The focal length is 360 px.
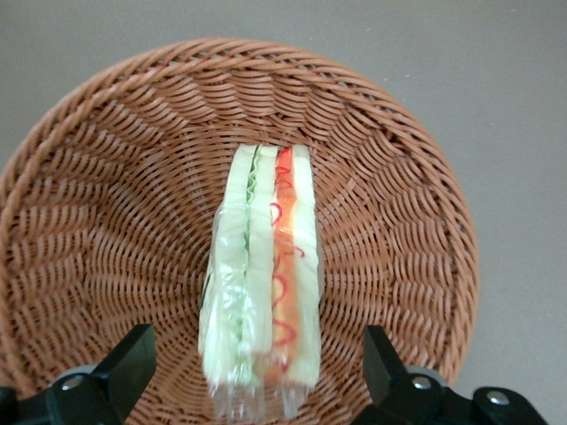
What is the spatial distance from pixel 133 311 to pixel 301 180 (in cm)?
15.0

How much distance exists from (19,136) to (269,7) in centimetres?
19.5

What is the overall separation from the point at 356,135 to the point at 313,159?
0.036 metres

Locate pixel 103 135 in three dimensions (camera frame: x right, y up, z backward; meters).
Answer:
(-0.107, 0.046, -0.212)

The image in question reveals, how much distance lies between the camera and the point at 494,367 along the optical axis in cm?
27.5

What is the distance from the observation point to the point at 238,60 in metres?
0.196

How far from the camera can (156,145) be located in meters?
0.238

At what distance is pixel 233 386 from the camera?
14.2cm

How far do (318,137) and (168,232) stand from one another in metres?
0.122

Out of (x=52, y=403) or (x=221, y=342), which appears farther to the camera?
(x=221, y=342)

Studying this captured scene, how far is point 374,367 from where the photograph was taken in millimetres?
125

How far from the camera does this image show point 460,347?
8.60 inches

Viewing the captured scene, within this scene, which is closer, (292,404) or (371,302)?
(292,404)

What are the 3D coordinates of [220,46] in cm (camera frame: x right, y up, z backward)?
(-3.4, 9.0, -19.3)

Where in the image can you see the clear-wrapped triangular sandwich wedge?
[262,285]

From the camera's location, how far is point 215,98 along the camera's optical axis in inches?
8.72

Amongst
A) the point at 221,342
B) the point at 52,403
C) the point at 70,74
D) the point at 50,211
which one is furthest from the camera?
the point at 70,74

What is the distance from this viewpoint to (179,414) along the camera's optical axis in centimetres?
25.4
